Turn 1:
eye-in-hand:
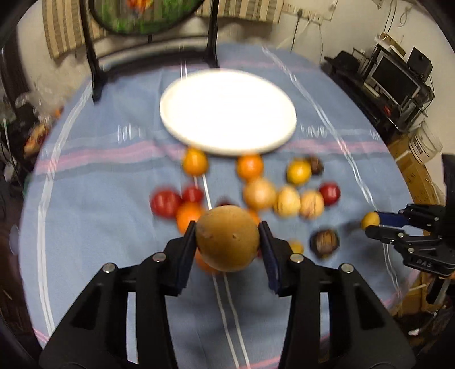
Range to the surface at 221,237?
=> ~3.9 inches.
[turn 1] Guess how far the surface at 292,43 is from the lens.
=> ~34.3 inches.
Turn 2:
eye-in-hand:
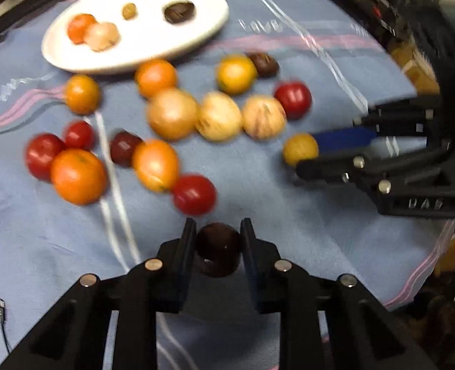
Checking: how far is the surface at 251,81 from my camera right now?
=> ~7.5 inches.
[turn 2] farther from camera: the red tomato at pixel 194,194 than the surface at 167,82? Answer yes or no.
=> No.
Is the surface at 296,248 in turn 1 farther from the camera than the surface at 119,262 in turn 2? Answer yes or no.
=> Yes.
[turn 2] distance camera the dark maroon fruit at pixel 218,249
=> ~4.5 inches.
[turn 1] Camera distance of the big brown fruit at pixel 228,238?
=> ~3.8 inches.
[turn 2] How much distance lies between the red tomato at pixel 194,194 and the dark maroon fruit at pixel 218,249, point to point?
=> ~1.8 inches.
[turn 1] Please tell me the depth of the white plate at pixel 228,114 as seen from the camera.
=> ~12.5 inches.
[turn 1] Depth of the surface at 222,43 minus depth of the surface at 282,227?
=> ~11.9 inches.
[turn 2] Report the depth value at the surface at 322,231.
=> ~6.9 inches.
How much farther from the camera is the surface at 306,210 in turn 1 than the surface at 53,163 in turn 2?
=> 3.6 inches.
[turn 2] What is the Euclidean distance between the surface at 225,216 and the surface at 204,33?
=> ~7.1 inches.
